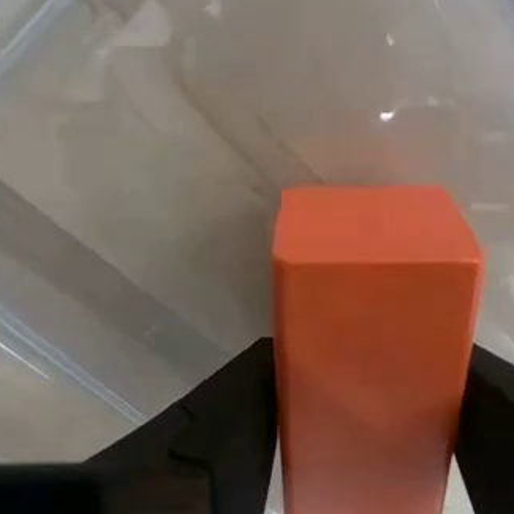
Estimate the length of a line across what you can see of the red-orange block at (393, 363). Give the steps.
Physical size ≈ 2.9 cm
Edge pixels: (277, 363), (467, 363)
Size in the image = 467 − 277 = 190 px
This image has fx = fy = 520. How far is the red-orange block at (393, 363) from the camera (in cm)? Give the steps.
Distance = focal length × physical size / size in the image = 520 × 2.9 / 190 = 7.9 cm
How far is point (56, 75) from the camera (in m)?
0.090
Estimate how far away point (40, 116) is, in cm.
9.3
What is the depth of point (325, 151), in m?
0.098
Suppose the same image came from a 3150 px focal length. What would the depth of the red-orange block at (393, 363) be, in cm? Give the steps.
Distance = focal length × physical size / size in the image = 3150 × 2.9 / 190 = 48.1 cm
